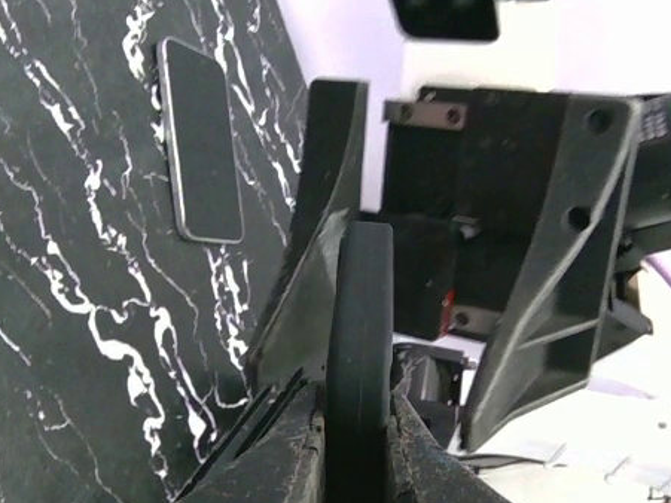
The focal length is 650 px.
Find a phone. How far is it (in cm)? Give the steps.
Position in the image: (207, 215)
Edges: (188, 47), (211, 242)
Size in pixels = √((211 − 188)² + (242 − 47)²) = 196 px
Real size ≈ 14.9 cm
Distance = focal length × real size / size in pixels = 650 × 14.9 / 196 = 49.4 cm
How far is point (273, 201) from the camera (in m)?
0.578
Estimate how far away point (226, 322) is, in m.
0.495
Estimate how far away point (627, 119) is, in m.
0.203
